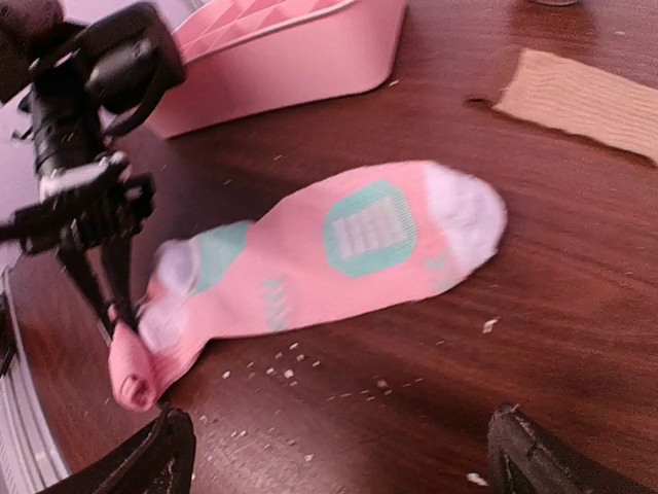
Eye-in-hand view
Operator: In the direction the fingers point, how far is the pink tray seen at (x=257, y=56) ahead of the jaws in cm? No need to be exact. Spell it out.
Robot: twenty-one centimetres
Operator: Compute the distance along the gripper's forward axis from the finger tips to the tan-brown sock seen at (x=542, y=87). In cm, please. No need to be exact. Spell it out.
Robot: sixteen centimetres
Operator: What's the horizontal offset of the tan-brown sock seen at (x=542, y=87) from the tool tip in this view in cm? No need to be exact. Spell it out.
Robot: right: fourteen centimetres
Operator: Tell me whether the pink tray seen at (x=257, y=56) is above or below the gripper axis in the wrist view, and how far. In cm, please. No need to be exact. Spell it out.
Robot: up: twelve centimetres
